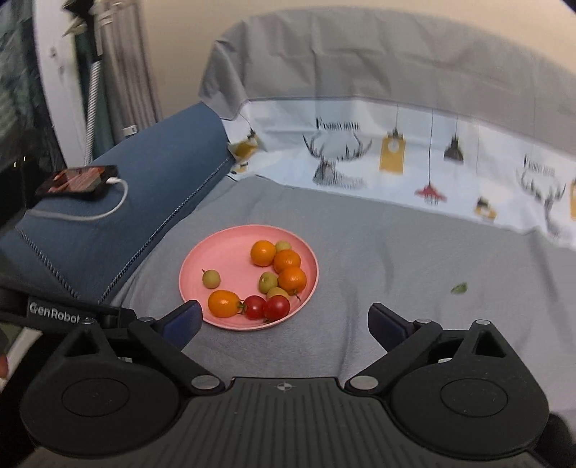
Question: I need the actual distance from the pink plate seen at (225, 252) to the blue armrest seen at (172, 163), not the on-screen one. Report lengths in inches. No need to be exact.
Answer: Roughly 8 in.

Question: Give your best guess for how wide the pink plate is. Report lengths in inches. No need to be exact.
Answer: Roughly 8 in.

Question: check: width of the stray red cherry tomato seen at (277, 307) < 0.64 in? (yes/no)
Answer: No.

